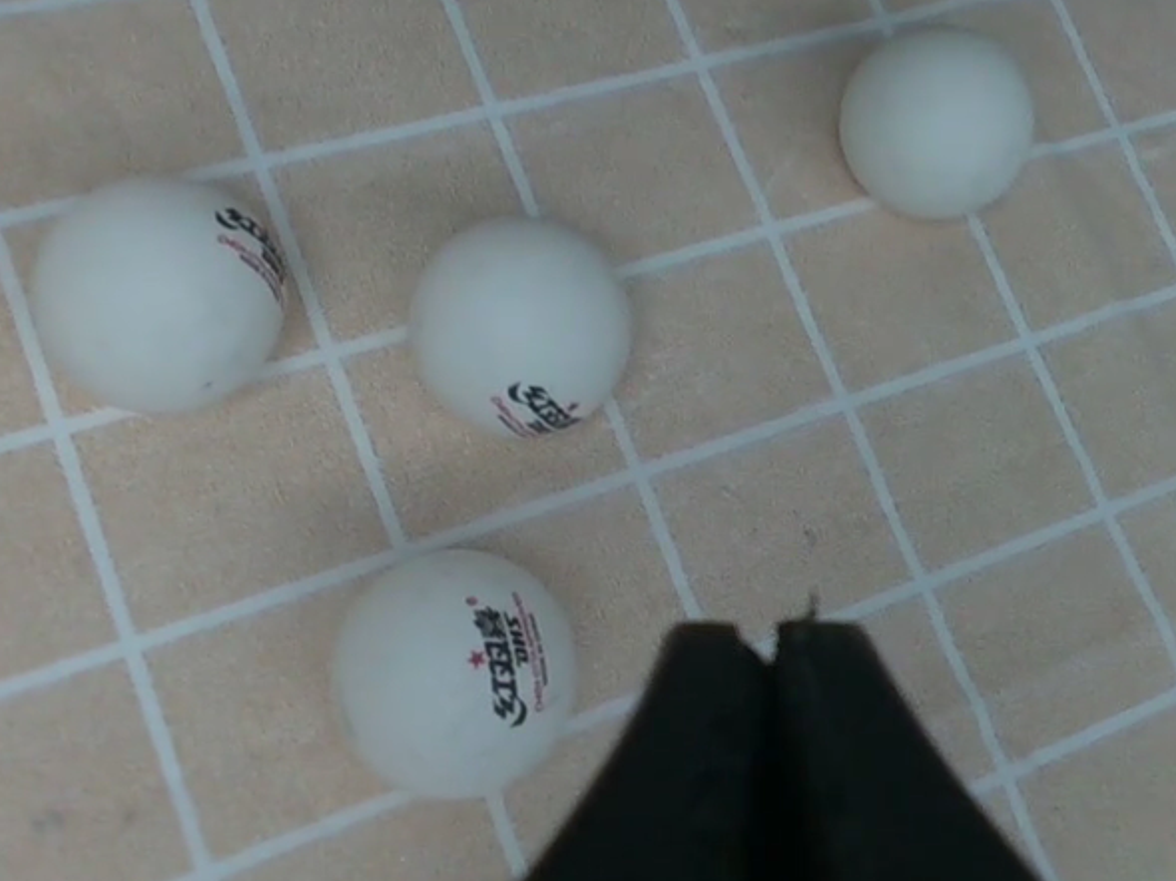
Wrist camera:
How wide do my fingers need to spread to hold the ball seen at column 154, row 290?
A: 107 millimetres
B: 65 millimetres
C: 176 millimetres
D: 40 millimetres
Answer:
D
